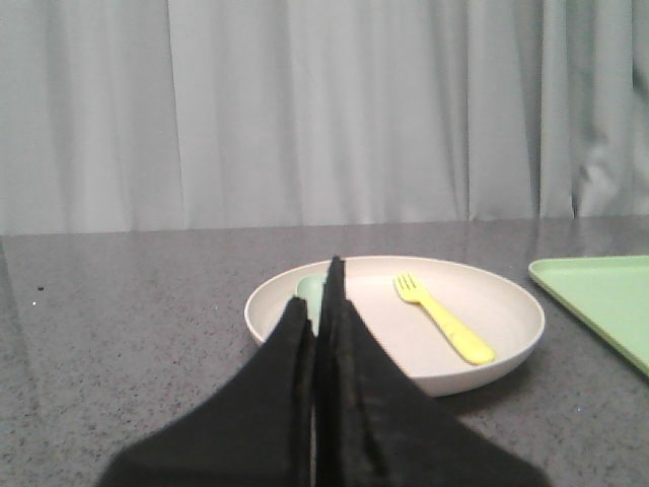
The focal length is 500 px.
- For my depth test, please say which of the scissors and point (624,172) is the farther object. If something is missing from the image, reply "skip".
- skip
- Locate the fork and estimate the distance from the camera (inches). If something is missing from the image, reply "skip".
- (445,319), 15.5 inches
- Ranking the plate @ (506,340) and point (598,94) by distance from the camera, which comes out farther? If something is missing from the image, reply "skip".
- point (598,94)
